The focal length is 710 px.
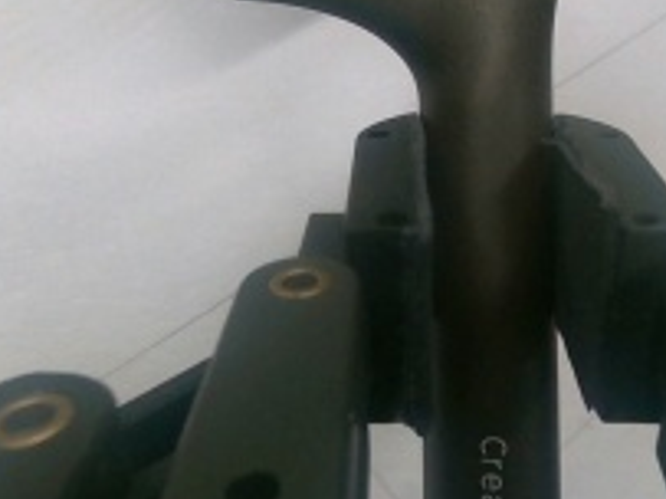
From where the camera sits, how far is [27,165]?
22.9cm

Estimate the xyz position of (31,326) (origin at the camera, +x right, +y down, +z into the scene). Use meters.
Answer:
(-0.079, 0.021, 0.204)

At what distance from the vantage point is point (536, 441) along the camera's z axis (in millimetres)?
92

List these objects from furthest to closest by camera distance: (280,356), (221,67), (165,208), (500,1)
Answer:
(221,67) → (165,208) → (500,1) → (280,356)

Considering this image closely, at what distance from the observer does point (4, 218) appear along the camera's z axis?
0.722ft

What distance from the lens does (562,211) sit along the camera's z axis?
0.094 m

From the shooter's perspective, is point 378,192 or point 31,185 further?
point 31,185

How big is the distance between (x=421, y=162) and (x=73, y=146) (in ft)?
0.550

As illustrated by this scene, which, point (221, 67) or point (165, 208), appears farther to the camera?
point (221, 67)

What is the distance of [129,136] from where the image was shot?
0.775 feet

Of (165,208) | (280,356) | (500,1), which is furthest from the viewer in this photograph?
(165,208)

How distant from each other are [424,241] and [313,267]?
0.042 ft

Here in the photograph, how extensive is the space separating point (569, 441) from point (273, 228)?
10.7 centimetres

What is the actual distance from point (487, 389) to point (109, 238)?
152 millimetres

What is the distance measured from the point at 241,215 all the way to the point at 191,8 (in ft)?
0.290

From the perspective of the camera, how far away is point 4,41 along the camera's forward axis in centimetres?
25.2

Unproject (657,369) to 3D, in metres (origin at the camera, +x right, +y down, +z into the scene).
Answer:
(0.039, 0.015, 0.081)

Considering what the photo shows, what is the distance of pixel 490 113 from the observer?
0.092m

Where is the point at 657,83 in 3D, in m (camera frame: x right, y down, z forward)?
(0.125, -0.064, 0.259)

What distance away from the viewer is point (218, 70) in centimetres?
25.1

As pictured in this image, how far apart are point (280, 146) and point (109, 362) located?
0.278 feet

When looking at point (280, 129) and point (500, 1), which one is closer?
point (500, 1)

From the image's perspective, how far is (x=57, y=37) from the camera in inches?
10.00
